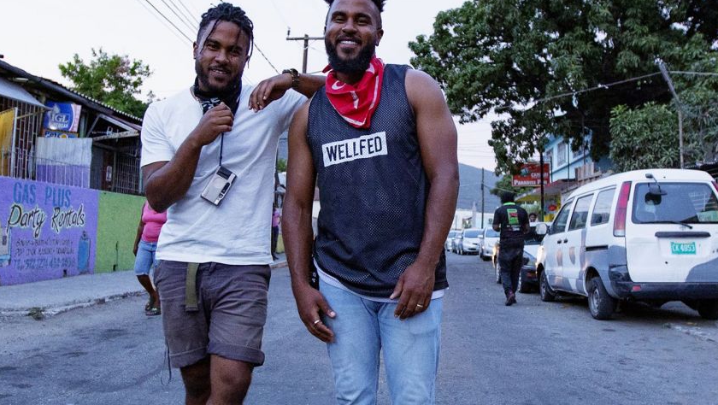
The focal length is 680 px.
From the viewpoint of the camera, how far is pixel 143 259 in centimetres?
776

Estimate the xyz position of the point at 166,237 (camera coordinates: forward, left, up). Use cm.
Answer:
(249, 72, -13)

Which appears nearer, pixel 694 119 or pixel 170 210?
pixel 170 210

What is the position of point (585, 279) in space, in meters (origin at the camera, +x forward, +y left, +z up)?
(9.17, -2.98, -1.02)

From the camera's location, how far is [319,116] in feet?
7.68

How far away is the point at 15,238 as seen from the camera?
10977mm

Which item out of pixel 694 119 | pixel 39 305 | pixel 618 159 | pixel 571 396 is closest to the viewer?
pixel 571 396

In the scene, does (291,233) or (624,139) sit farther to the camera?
(624,139)

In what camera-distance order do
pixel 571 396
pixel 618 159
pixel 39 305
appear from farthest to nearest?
pixel 618 159 > pixel 39 305 > pixel 571 396

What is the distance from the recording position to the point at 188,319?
2400 millimetres

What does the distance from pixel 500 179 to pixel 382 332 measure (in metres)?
61.6

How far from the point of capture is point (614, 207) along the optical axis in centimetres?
833

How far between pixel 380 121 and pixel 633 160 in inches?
646

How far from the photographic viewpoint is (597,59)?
1991 cm

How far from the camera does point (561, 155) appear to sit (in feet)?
144

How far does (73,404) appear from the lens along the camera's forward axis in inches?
162

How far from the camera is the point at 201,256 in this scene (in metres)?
2.39

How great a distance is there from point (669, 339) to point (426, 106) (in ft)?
20.9

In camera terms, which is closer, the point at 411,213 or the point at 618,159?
the point at 411,213

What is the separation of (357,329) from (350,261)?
22 centimetres

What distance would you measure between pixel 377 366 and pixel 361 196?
57cm

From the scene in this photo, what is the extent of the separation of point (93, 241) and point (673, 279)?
11.1m

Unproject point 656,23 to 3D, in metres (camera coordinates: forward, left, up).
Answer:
(19.90, -8.45, 5.10)
